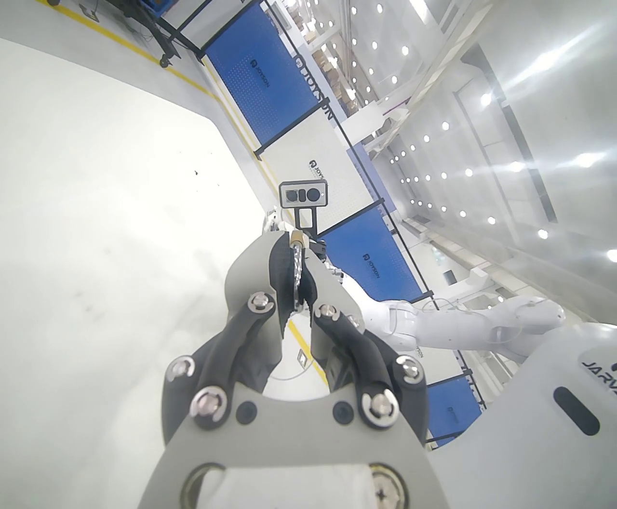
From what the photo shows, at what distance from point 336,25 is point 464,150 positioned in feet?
14.93

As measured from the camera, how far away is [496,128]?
3920 mm

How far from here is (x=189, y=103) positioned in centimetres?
212.4

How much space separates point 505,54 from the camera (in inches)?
110.89

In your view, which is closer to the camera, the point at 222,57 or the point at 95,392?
the point at 95,392

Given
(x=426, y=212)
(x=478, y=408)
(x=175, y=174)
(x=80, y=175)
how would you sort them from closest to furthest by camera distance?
1. (x=80, y=175)
2. (x=175, y=174)
3. (x=478, y=408)
4. (x=426, y=212)

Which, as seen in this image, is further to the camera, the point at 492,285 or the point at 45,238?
the point at 492,285

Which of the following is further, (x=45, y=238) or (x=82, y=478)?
(x=45, y=238)

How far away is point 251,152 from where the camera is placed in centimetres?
306.5

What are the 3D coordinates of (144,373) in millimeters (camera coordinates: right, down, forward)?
(-170, 131, 245)

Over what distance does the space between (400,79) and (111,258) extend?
23.324 ft

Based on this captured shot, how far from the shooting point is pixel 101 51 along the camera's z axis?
132.8 centimetres

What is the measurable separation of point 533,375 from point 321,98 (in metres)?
3.11

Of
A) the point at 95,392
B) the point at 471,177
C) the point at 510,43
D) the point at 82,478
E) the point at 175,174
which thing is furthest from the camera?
the point at 471,177

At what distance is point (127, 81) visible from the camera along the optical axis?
1.43 metres

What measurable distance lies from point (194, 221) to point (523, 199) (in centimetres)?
609.4

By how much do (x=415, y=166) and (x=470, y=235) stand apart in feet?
8.54

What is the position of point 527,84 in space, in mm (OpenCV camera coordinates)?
(3118, -2326, 2804)

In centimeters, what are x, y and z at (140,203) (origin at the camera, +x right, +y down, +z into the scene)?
(-23.9, -7.8, 34.0)

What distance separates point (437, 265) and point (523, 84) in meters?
4.69

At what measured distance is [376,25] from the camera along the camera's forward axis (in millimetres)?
4837

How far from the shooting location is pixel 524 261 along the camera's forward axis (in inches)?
198.76

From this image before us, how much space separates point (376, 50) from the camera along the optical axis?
539.2cm
